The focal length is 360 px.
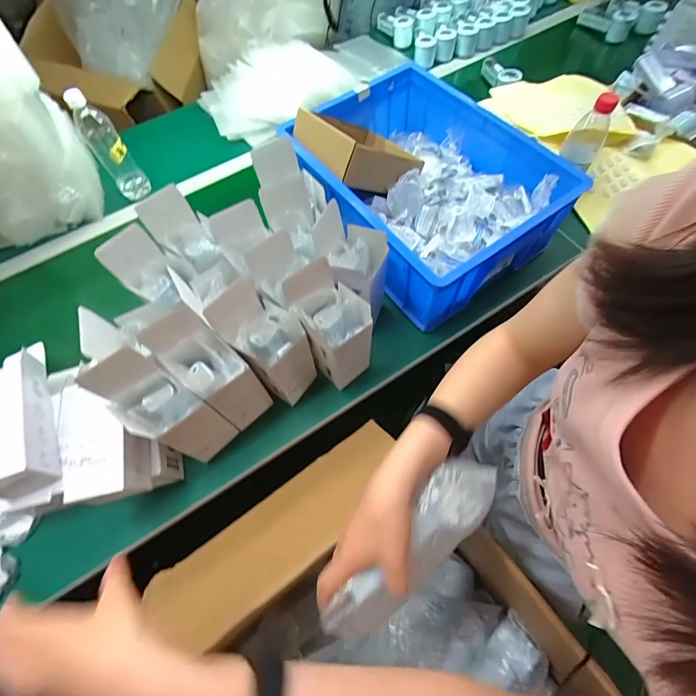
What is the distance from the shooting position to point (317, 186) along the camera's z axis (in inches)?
22.79

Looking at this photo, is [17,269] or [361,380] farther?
[17,269]

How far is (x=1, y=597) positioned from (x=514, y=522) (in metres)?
0.716

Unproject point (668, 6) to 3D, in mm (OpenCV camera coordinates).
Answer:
(832, -888, 935)

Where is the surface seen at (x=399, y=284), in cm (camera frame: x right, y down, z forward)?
(9.3, -11.5, 66.4)

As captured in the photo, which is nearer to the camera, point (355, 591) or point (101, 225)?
point (355, 591)

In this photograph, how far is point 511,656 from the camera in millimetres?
515

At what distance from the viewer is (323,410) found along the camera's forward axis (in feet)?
2.100

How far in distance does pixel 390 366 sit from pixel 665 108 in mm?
833

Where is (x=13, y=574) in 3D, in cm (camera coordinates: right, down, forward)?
(-48.1, 32.5, 53.1)

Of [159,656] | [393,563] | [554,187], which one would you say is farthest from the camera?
[554,187]

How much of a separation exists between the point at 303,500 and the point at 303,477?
0.038 m

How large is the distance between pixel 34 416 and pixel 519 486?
26.13 inches

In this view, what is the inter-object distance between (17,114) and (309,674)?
0.920 meters

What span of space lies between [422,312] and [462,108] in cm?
40.5

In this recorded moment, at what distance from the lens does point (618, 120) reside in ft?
2.604

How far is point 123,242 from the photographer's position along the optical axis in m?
0.493

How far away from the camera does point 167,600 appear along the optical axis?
486 millimetres

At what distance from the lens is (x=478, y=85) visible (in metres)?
0.969

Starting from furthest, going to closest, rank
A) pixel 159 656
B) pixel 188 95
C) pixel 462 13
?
pixel 188 95
pixel 462 13
pixel 159 656

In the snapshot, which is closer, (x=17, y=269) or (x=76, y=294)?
(x=17, y=269)

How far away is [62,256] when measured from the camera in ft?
2.842

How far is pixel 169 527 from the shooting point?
1.828 ft
